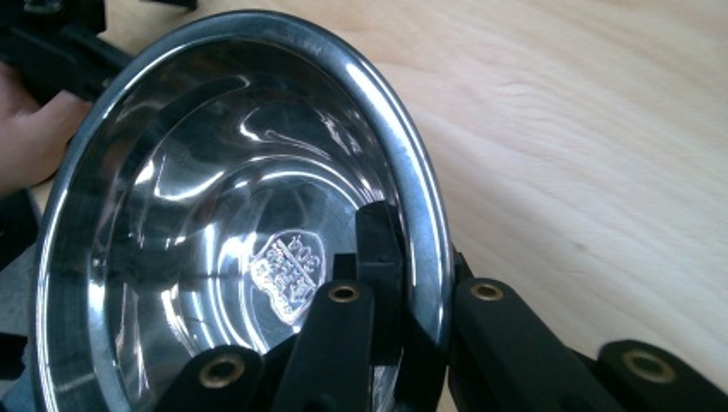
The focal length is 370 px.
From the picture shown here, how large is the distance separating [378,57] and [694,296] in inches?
7.85

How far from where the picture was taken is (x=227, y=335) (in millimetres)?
167

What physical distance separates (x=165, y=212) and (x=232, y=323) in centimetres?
6.0

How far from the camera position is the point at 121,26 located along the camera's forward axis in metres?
0.306

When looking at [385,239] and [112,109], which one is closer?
[385,239]

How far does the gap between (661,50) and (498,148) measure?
0.316 feet

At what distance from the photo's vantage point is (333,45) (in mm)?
90

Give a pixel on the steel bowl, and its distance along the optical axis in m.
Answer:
(213,213), 0.174 m

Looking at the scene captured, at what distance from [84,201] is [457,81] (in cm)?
19.4

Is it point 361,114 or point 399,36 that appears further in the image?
point 399,36

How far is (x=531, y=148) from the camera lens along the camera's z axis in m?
0.191

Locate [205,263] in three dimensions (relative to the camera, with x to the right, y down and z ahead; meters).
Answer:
(-0.073, 0.026, 0.174)

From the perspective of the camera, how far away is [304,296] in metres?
0.158

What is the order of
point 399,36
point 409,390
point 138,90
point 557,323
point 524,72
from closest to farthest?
1. point 409,390
2. point 138,90
3. point 557,323
4. point 524,72
5. point 399,36

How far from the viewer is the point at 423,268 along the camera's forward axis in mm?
76

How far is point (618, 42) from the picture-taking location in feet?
0.647

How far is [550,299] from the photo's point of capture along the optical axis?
6.61 inches

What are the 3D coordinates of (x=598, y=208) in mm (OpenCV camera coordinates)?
(111, 1, 174)
